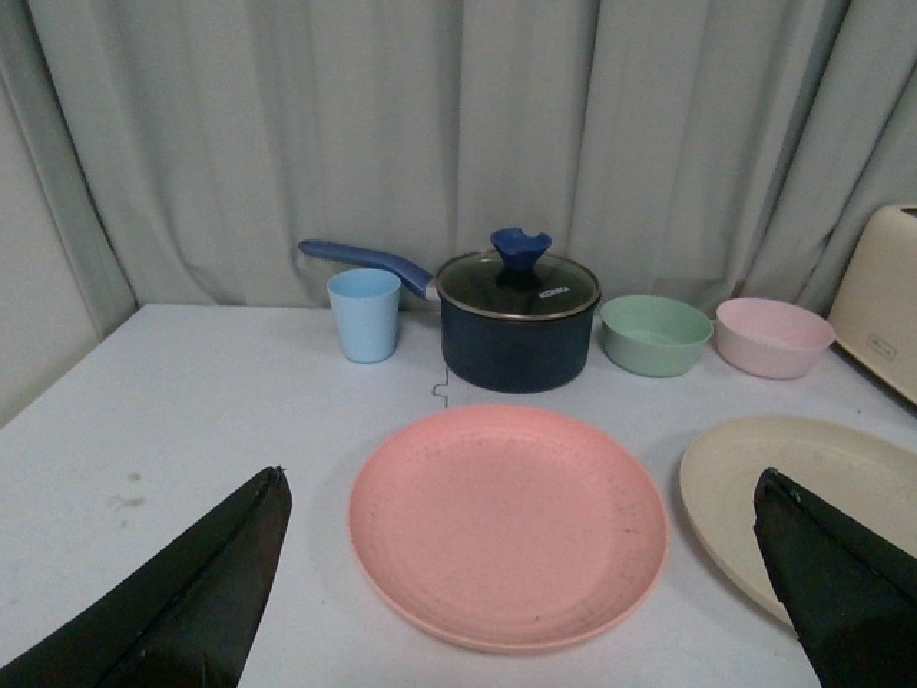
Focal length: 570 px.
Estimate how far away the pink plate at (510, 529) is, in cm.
39.1
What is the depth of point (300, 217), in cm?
64.4
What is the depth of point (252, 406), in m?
0.556
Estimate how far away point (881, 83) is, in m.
0.542
